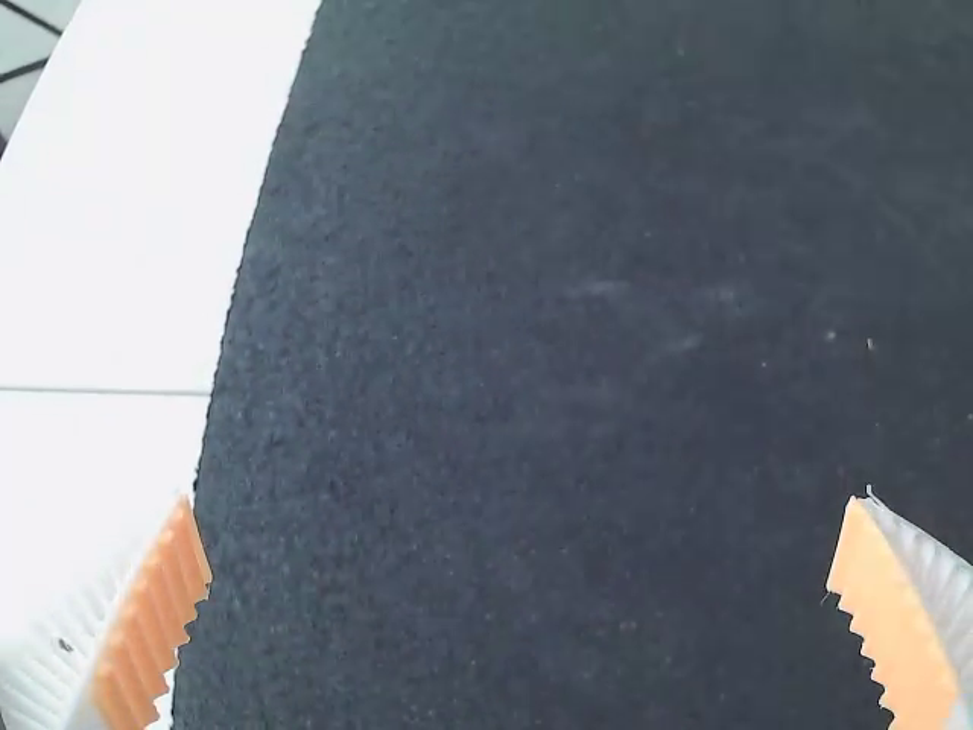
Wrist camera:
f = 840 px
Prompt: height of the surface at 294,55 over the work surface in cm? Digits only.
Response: 0.0

